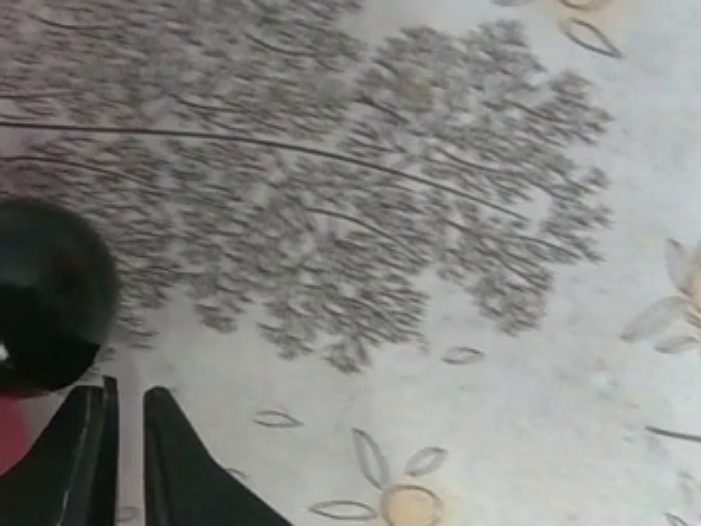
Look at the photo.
> Calculate the distance from the spot at 56,139 to the spot at 7,433. (in centimeters) No need to be exact. Leave out the unit.
5
> In the actual world, the spot at 384,75 is how far from the spot at 612,111 (centimeters)? No need to be exact. Leave out the unit.
4
> the spot at 341,269 further than 20 centimetres from cam
Reply YES or NO.
NO
> Along the viewing direction, how far away is the spot at 378,224 (centimeters)? No need to be exact. Leave out the unit.
16
> how far away is the spot at 56,139 from the camera in this shot
(in centimeters) No need to be exact. Leave out the unit.
15
